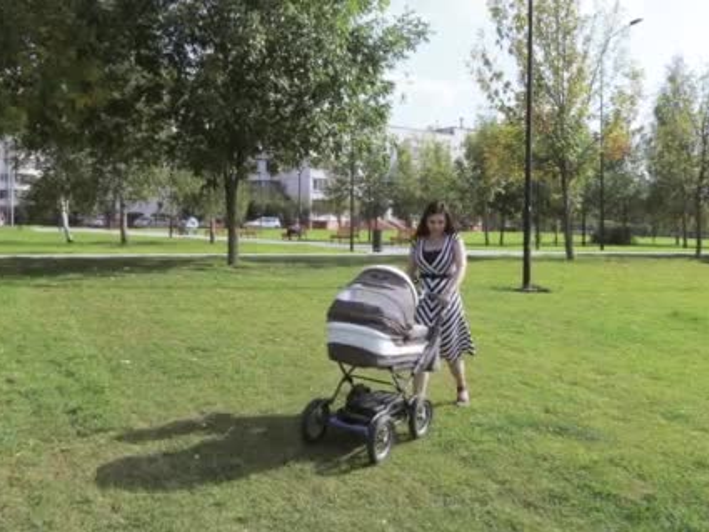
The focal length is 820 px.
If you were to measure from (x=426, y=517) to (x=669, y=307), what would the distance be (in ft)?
39.7

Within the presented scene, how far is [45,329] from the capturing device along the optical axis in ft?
34.5

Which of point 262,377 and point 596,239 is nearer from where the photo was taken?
point 262,377

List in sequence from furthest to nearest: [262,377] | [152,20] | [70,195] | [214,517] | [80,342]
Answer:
[70,195], [152,20], [80,342], [262,377], [214,517]

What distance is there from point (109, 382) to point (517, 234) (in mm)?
71996

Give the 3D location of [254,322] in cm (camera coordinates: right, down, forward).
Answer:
(-141, 80, 1170)

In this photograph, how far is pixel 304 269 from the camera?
22.4m

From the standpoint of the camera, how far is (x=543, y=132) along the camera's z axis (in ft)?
107

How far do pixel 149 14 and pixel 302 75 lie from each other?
399 centimetres

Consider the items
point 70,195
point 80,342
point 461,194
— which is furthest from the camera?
point 461,194

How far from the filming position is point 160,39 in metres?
21.1

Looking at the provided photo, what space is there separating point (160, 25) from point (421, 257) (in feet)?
52.1

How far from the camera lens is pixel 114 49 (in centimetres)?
2050

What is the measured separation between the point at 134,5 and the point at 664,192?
4283 centimetres

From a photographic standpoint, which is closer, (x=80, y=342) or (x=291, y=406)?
(x=291, y=406)

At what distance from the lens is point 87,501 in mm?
4876

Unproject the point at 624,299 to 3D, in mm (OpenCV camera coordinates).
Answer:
(5564, 687, 16757)

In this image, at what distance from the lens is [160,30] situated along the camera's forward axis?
20751mm

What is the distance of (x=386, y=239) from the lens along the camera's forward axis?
6083 centimetres

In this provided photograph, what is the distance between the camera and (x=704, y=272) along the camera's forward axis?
85.9 feet

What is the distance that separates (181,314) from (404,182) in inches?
2086

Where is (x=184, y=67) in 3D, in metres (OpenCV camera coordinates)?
(-4.40, -5.14, 21.59)

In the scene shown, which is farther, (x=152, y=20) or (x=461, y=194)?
(x=461, y=194)
